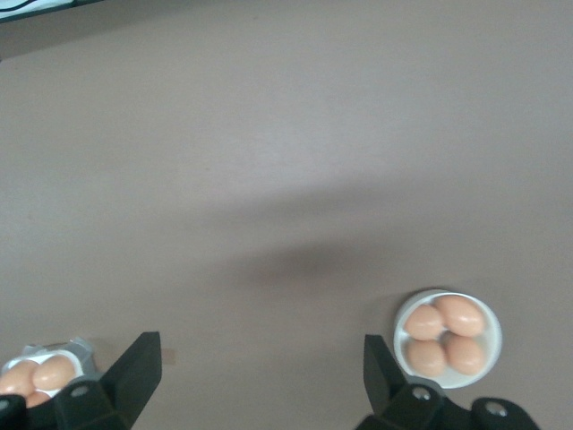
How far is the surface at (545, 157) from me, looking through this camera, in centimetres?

Roughly 41.5cm

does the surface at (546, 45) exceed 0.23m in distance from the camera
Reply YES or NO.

YES

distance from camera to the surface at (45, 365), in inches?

Roughly 17.2in

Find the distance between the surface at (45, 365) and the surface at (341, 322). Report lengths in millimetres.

Roughly 383mm

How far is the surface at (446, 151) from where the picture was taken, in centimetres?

Roughly 41.9cm

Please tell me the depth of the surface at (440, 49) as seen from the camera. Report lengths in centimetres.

Roughly 40.5cm

